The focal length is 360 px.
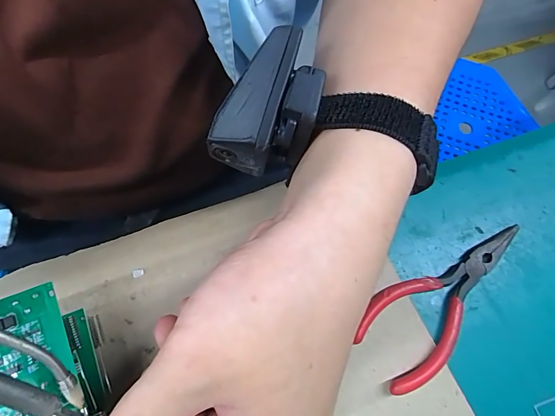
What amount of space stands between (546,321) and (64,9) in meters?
0.310

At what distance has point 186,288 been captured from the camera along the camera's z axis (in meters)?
0.205

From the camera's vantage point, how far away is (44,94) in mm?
209

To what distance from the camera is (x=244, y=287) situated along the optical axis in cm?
12.0

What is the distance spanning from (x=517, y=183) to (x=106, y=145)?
27.8 cm

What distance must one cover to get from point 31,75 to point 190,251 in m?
0.129

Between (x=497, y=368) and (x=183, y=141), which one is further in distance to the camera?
(x=183, y=141)

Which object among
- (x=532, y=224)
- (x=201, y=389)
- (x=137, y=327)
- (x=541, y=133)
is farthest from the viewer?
(x=541, y=133)

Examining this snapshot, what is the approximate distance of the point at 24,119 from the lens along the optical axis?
0.222 m

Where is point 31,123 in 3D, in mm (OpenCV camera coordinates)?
(-151, -52, 224)

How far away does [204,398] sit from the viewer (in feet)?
0.377

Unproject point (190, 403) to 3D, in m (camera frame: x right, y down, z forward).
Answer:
(-0.028, 0.062, 0.115)

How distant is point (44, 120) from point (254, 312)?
193mm

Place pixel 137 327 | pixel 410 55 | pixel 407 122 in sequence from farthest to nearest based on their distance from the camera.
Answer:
1. pixel 137 327
2. pixel 410 55
3. pixel 407 122

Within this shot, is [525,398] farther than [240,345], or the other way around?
[525,398]

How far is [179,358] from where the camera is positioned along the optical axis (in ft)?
0.381

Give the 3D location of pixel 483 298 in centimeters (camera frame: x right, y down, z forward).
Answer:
(12.3, 5.4, 21.8)

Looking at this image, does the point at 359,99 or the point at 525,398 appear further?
the point at 525,398

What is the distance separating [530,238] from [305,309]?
189mm

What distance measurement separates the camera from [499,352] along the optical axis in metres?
0.207

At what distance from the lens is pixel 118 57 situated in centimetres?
21.1

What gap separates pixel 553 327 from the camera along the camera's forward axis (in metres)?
0.216

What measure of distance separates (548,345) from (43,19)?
32.1 centimetres
